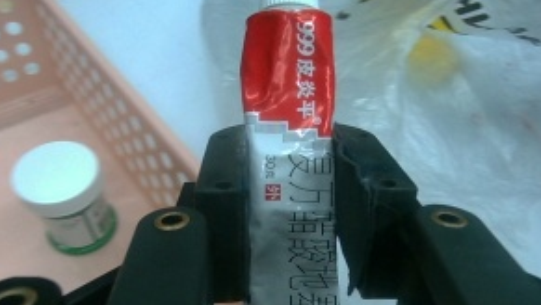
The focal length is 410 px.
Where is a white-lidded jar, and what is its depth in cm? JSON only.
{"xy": [54, 175], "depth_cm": 19.7}
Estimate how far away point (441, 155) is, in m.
0.311
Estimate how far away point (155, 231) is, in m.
0.074
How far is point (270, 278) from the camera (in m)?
0.096
